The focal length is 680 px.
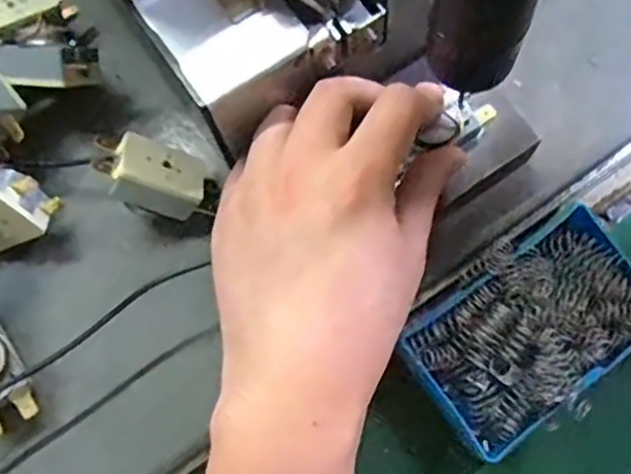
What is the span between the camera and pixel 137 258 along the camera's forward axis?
32.2 cm

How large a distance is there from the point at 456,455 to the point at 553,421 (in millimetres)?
50

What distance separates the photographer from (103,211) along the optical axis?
333 millimetres

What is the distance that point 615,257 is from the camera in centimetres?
31.4

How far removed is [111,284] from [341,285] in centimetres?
13.5

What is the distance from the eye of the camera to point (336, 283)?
0.233m

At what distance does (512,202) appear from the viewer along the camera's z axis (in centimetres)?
32.1

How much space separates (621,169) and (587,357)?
114mm

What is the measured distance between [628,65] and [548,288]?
0.123 meters

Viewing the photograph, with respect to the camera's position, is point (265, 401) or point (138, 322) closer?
point (265, 401)

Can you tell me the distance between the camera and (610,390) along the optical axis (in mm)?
335

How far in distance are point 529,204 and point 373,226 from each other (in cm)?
11.5

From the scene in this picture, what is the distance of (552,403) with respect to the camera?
0.300 m

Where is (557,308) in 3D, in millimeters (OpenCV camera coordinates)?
(111, 33, 305)

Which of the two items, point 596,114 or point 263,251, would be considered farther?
point 596,114

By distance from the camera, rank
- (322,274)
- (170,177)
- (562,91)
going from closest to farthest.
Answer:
(322,274)
(170,177)
(562,91)

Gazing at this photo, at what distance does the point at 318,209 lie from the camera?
0.777ft

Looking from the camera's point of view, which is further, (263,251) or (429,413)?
(429,413)

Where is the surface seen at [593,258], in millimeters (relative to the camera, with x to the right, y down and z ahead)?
(132, 10, 315)

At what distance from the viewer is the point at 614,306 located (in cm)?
30.8

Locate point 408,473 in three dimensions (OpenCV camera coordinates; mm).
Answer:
(45, 114, 324)

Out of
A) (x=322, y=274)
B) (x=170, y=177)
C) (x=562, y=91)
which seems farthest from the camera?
(x=562, y=91)

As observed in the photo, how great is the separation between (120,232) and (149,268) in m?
0.025
